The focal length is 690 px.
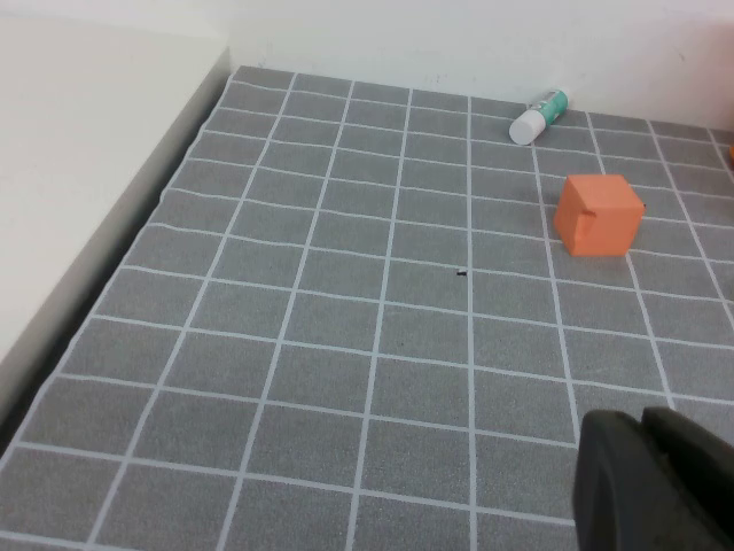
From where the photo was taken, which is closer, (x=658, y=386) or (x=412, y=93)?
(x=658, y=386)

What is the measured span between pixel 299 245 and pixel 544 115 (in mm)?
237

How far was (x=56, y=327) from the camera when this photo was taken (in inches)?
14.06

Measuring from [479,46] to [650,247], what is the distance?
8.73 inches

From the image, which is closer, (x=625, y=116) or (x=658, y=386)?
(x=658, y=386)

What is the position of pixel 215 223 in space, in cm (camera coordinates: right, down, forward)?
(-9.0, -3.8, 42.3)

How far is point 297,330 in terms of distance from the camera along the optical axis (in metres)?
0.361

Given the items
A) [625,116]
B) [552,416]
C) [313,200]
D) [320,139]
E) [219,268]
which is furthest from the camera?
[625,116]

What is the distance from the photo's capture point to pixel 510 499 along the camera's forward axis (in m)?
0.295

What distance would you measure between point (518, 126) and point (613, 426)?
0.454 meters

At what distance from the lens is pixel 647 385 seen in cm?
35.3

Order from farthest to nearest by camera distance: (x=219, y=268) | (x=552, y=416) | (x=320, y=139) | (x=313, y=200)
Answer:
(x=320, y=139) → (x=313, y=200) → (x=219, y=268) → (x=552, y=416)

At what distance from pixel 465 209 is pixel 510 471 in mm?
201

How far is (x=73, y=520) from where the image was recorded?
0.895 feet

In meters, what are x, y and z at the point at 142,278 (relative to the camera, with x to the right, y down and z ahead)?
(-0.120, -0.004, 0.380)

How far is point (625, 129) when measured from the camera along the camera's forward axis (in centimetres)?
56.3

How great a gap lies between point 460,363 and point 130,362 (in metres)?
0.163

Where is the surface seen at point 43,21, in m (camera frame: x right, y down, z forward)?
(-0.272, -0.225, 0.594)

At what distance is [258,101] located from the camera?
1.801ft

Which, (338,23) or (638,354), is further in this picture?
(338,23)

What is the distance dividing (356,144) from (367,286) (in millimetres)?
160

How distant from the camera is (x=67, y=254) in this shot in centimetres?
37.5

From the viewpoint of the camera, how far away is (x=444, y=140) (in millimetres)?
526
